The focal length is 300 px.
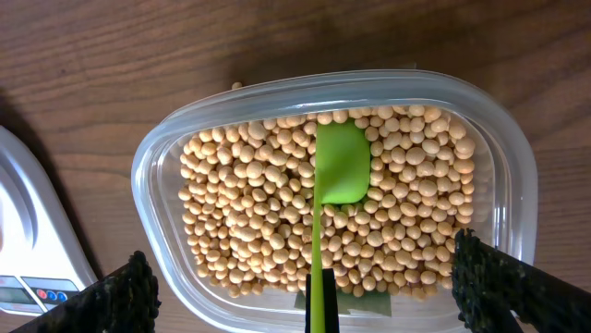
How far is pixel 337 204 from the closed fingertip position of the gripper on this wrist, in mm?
57

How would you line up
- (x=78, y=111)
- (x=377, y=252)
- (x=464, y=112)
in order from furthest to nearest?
(x=78, y=111) > (x=377, y=252) > (x=464, y=112)

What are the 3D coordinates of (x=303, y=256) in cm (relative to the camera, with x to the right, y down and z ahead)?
(0.5, 4.6, 15.0)

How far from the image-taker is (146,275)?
0.309 ft

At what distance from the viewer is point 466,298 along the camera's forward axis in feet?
0.252

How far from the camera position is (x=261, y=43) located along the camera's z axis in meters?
0.172

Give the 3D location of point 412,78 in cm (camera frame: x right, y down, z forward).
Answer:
(3.8, -2.8, 9.5)

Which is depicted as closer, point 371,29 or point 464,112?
point 464,112

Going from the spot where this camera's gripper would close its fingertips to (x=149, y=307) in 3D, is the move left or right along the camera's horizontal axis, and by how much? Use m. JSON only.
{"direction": "left", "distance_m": 0.046}

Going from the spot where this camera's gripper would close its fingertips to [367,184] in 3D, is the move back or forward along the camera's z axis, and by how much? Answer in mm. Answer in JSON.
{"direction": "forward", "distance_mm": 39}

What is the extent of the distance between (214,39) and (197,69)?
22mm

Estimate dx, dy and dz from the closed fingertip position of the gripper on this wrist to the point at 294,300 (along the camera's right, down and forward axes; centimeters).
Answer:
(0.1, 3.6, 6.2)

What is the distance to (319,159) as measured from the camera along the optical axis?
13.2 cm

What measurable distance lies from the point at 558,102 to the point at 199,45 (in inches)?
7.68

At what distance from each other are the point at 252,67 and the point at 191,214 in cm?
9.1

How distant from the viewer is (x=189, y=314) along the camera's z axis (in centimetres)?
27.4

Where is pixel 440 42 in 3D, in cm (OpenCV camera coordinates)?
(7.5, -6.2, 15.0)

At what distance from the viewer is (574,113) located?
146 millimetres

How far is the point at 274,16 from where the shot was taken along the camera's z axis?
165mm

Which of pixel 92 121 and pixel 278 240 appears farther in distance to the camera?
pixel 92 121

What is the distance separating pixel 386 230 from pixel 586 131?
0.113 m

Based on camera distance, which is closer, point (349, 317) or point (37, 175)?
point (349, 317)

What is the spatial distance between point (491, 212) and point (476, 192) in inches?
0.52

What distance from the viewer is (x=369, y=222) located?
0.141m

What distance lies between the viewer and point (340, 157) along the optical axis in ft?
0.430

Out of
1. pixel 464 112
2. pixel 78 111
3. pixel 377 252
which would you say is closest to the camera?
pixel 464 112
